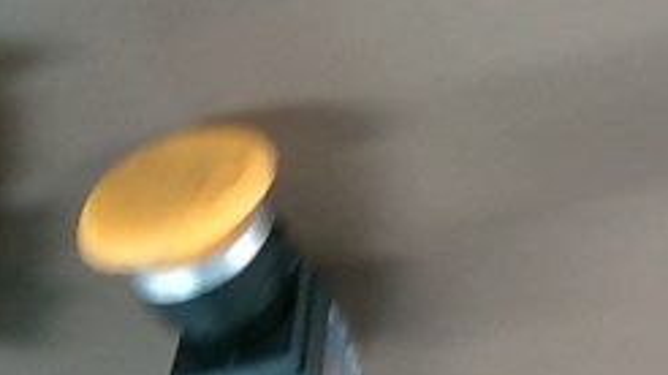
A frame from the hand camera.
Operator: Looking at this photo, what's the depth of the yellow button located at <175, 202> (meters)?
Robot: roughly 0.202 m
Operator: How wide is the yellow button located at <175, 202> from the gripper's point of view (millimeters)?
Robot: roughly 39 mm
